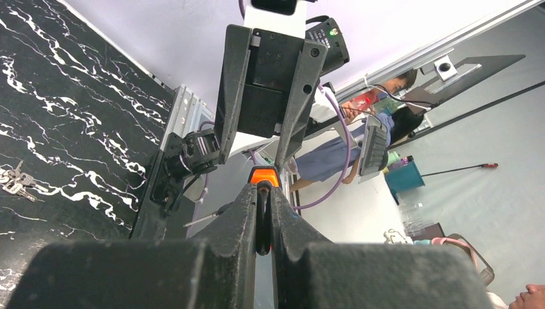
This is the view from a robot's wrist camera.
[request] what depth is the point at column 150, row 196 at
Use meters. Roughly is fine. Just the number.
[reply] 0.6
[request] How far does the point at column 449, row 190 lie from the point of view of this shot? Use meters. Roughly is fine. Just the number.
[reply] 2.5
[request] From this vantage point, how far off is the point at column 479, row 49? Use meters. Roughly is fine. Just the number.
[reply] 3.0
